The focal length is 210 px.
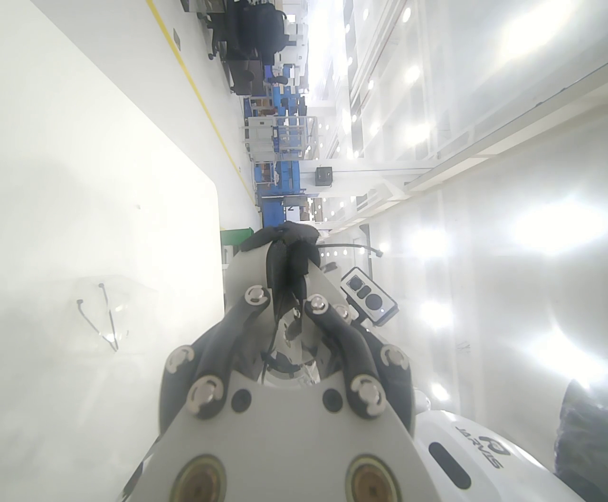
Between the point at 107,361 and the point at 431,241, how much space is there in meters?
5.376

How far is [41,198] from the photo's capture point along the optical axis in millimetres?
220

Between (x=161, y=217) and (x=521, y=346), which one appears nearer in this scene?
(x=161, y=217)

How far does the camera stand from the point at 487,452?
31.3 cm

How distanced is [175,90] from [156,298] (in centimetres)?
221.9

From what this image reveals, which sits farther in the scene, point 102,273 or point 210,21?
point 210,21

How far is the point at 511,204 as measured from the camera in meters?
3.431

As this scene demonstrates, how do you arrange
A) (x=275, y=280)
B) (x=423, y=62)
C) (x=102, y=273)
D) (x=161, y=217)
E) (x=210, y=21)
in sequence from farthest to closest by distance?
(x=423, y=62)
(x=210, y=21)
(x=161, y=217)
(x=102, y=273)
(x=275, y=280)

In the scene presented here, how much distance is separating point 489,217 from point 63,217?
5076mm

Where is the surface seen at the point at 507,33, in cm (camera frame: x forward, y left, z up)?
(313.0, -317.8, 318.6)

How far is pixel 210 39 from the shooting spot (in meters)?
2.745

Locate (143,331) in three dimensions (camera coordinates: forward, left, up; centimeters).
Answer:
(36.1, 25.3, -14.0)

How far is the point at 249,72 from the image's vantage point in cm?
333.7

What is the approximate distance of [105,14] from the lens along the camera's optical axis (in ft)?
3.773

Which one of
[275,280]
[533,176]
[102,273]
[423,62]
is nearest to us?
[275,280]

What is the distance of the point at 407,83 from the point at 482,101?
1.608 metres

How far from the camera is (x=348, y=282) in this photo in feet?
0.820

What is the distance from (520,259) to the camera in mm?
3331

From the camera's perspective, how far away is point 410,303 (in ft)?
16.240

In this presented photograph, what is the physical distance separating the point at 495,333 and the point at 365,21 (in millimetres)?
6962

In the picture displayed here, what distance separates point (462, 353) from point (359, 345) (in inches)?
212.84

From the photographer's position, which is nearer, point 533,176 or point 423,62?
point 533,176

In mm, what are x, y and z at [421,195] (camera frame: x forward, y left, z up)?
(4851, -2943, 1230)
